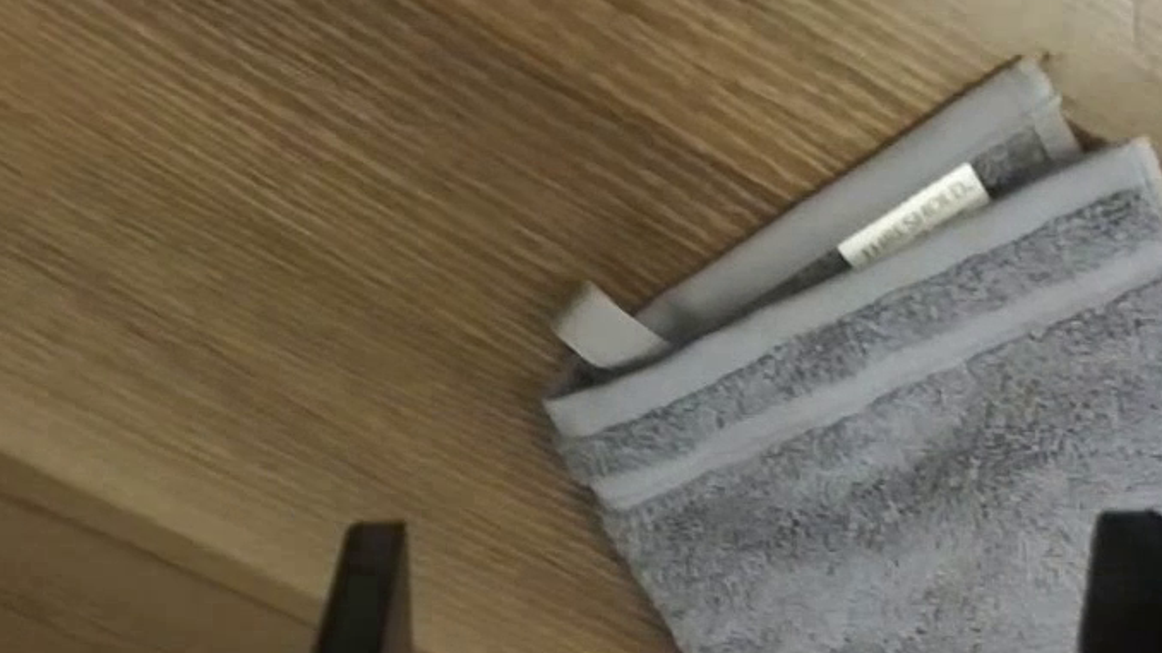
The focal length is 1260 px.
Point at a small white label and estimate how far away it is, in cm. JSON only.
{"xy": [916, 216], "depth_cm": 34.0}
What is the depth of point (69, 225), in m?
0.360
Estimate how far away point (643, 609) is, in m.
0.400
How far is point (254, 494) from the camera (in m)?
0.388
